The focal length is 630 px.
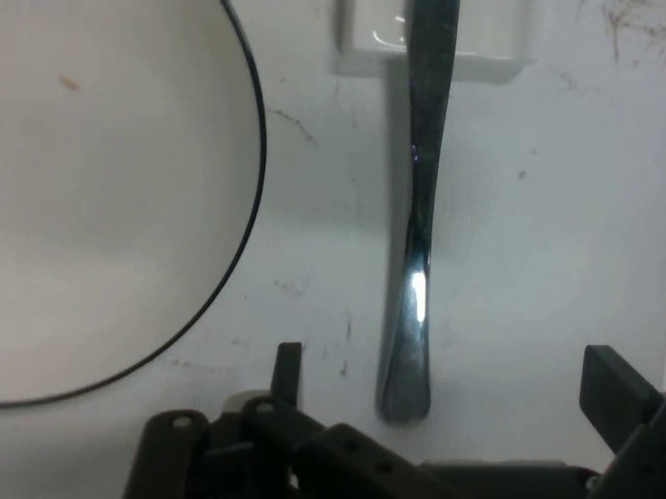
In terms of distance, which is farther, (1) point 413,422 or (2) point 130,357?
(1) point 413,422

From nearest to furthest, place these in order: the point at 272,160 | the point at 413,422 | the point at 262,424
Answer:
the point at 262,424 → the point at 272,160 → the point at 413,422

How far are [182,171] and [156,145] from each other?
1.3 cm

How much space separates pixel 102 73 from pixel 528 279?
0.18 m

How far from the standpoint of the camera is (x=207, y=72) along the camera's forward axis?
0.748 feet

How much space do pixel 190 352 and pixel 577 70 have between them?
190 mm

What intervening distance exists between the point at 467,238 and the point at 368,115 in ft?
0.21

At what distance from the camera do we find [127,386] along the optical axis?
0.813ft

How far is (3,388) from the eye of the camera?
0.22 m

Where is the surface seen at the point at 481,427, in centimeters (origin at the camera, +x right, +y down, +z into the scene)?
(6.3, 7.7, 27.0)

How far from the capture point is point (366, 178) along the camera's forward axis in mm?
248

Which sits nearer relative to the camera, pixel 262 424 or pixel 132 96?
pixel 262 424

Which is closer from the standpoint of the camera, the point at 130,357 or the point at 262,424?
the point at 262,424

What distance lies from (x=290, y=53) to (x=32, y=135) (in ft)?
0.32

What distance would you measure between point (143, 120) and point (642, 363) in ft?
0.75

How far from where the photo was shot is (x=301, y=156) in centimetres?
24.3

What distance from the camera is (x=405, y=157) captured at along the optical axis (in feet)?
0.82

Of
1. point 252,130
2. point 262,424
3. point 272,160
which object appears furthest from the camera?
point 272,160

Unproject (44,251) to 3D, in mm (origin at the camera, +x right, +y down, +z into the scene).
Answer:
(-106, 1, 233)

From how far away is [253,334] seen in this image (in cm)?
25.1

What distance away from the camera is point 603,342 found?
27.2 centimetres

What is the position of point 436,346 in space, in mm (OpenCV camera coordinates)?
(43, 41, 262)

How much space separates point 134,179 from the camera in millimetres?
234
